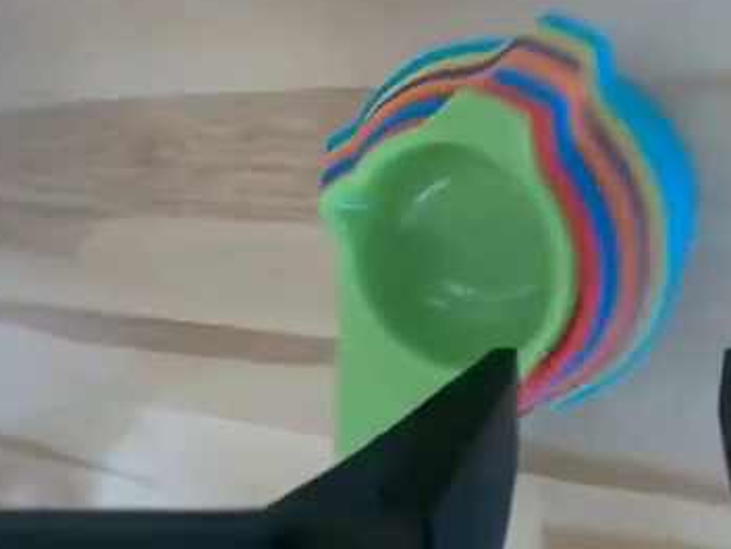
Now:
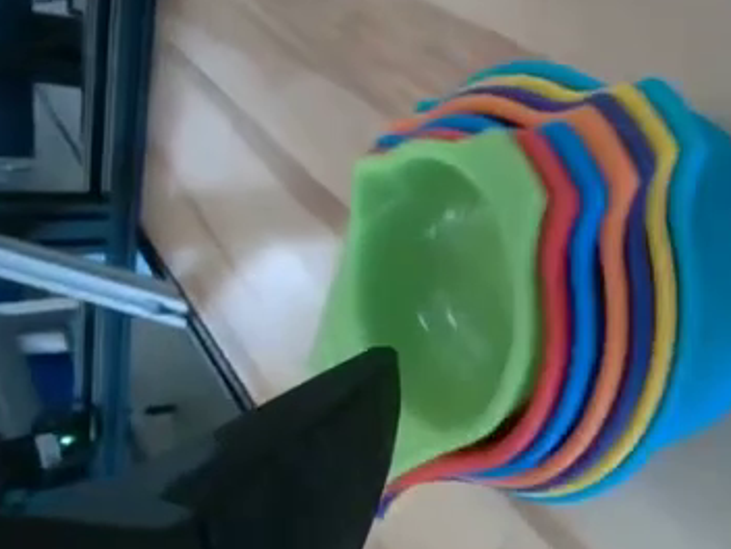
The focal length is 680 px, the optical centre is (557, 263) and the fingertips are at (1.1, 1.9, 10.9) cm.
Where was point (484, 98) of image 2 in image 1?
[417, 88]
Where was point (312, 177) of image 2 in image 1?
[168, 319]
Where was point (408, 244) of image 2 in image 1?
[392, 242]
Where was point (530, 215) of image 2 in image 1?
[522, 138]
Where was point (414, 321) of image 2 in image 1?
[429, 305]
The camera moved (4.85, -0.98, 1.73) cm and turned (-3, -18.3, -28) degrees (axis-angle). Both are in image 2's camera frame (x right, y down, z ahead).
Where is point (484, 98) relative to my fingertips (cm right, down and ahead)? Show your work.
In image 1: (417, 88)
Lens distortion: small
Without the rotation = (417, 88) rotated by (3, 18.3, 28) degrees = (737, 56)
Disparity in x = 737 − 484 = 253 px
Pixels from centre = 737 − 557 = 180 px
Depth = (focal length × move right − pixels from centre × move ahead) ÷ disparity = (680 × 4.85 − 180 × 1.73) ÷ 253 = (3298 − 311.4) ÷ 253 = 2986.6 ÷ 253 = 11.8 cm
Right of the camera = (x − centre x) × depth ÷ focal length = (484 − 557) × 11.8 ÷ 680 = -1.3 cm
Down from the camera = (y − centre y) × depth ÷ focal length = (98 − 263) × 11.8 ÷ 680 = -2.9 cm
From the fingertips = (right, down, depth) − fingertips = (-1.3, -2.9, 11.8) − (1.1, 1.9, 10.9) = (-2.4, -4.8, 0.9) cm
Between the fingers? no
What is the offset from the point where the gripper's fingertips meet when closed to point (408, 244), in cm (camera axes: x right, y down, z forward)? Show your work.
In image 1: (392, 242)
Lens distortion: small
Without the rotation = (392, 242) rotated by (3, 18.3, 28) degrees = (641, 186)
Disparity in x = 641 − 408 = 233 px
Pixels from centre = 641 − 557 = 84 px
Depth = (focal length × move right − pixels from centre × move ahead) ÷ disparity = (680 × 4.85 − 84 × 1.73) ÷ 233 = (3298 − 145.32) ÷ 233 = 3152.68 ÷ 233 = 13.5 cm
Right of the camera = (x − centre x) × depth ÷ focal length = (408 − 557) × 13.5 ÷ 680 = -3.0 cm
Down from the camera = (y − centre y) × depth ÷ focal length = (244 − 263) × 13.5 ÷ 680 = -0.4 cm
From the fingertips = (right, down, depth) − fingertips = (-3.0, -0.4, 13.5) − (1.1, 1.9, 10.9) = (-4.1, -2.3, 2.6) cm
Between the fingers? no
